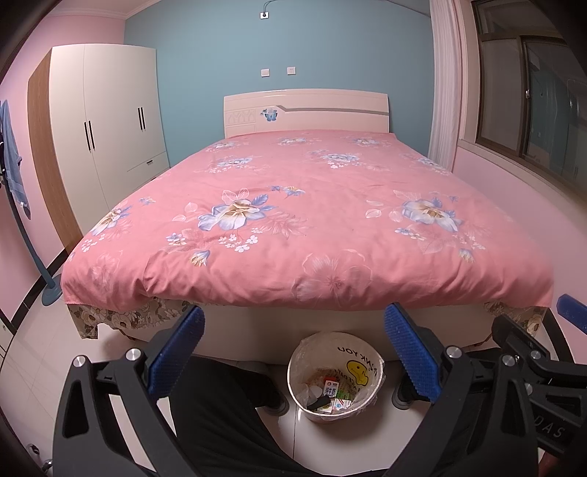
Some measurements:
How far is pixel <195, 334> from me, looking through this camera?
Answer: Maybe 9.9 cm.
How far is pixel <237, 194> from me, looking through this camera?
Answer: Maybe 75.7 cm.
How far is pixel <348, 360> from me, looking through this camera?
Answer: Maybe 62.8 cm.
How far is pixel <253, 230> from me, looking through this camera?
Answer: Maybe 53.8 cm.
